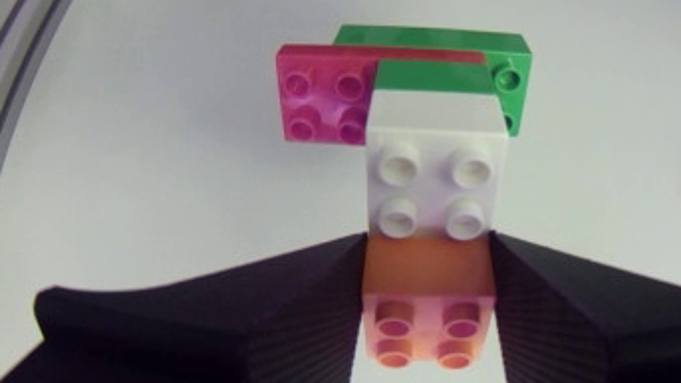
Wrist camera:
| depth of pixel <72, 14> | 30.4 cm |
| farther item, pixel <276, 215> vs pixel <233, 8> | Pixel <233, 8> |
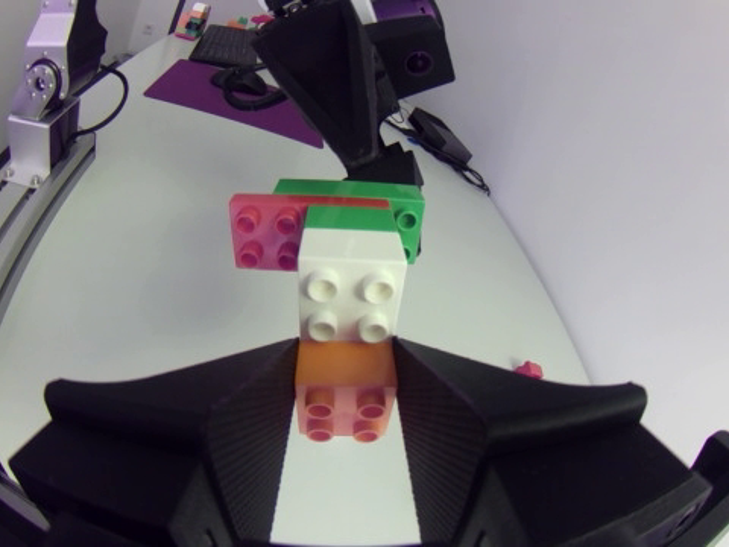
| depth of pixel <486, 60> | 103.1 cm |
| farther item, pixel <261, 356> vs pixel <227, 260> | Pixel <227, 260> |
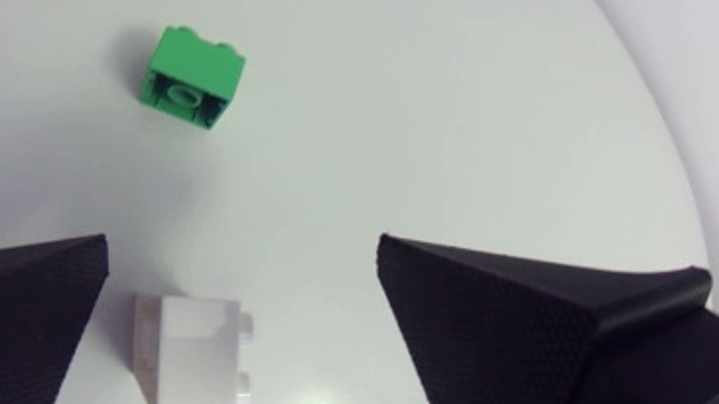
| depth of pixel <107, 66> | 15.0 cm |
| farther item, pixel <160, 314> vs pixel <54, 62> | Pixel <54, 62> |
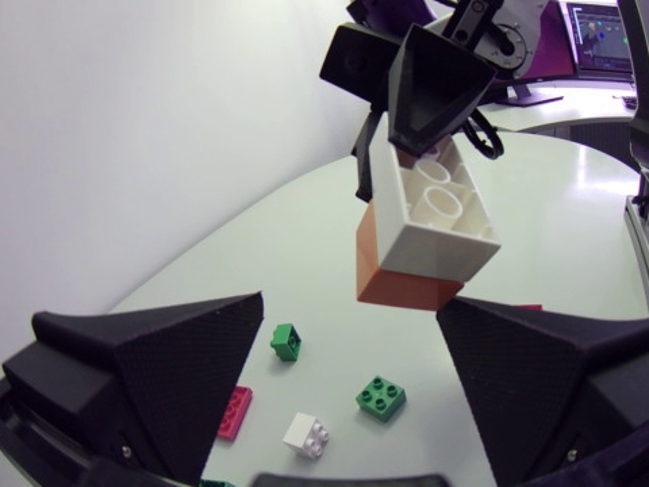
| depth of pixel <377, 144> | 11.1 cm |
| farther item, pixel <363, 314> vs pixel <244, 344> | Pixel <363, 314> |
